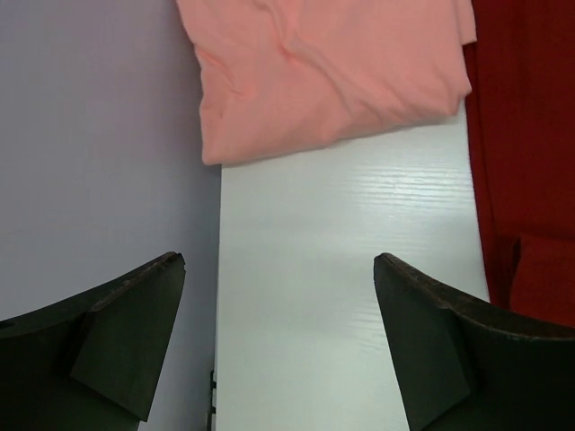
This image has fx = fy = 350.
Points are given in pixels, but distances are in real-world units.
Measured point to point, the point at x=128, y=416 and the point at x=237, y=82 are 293mm apart.
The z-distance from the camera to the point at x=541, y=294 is 238mm.
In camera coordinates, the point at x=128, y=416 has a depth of 101mm.
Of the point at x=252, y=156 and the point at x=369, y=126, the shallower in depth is the point at x=369, y=126.
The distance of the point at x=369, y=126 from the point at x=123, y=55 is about 210mm.
